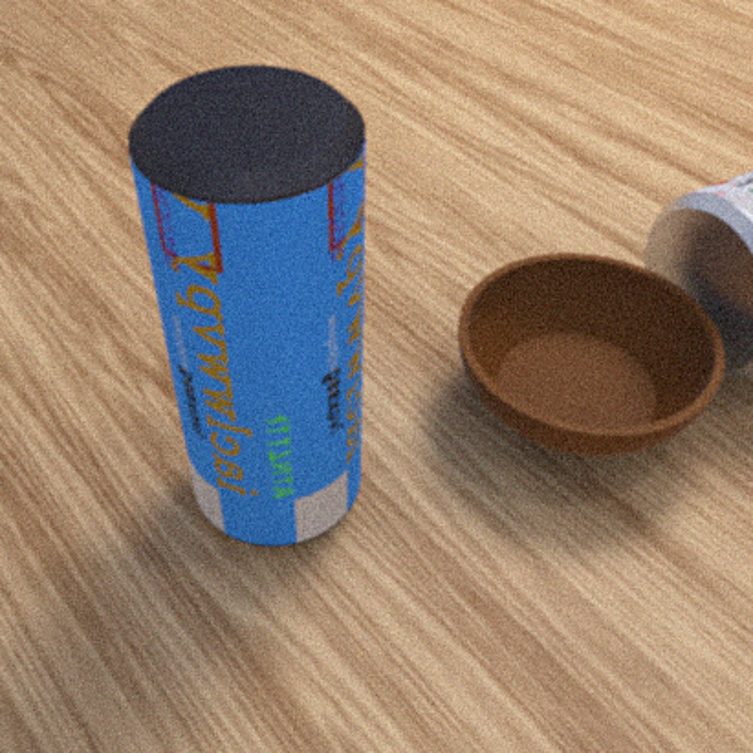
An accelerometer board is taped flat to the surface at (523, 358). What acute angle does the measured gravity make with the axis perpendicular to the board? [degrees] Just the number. 0
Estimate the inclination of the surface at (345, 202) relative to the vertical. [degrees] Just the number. 0
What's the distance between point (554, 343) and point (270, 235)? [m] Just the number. 0.167
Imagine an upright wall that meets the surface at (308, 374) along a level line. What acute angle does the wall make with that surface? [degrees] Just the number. 0
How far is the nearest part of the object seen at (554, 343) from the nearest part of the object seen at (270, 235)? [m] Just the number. 0.038
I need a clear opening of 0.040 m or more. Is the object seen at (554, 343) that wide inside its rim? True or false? True.
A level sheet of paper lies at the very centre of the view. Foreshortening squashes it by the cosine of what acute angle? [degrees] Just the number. 44
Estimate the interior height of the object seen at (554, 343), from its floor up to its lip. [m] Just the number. 0.025
